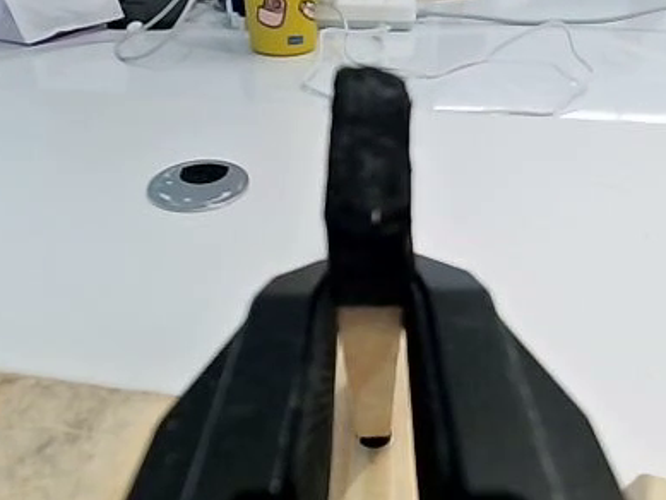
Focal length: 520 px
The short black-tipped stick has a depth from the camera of 0.080 metres.
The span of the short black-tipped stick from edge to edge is 0.013 metres.
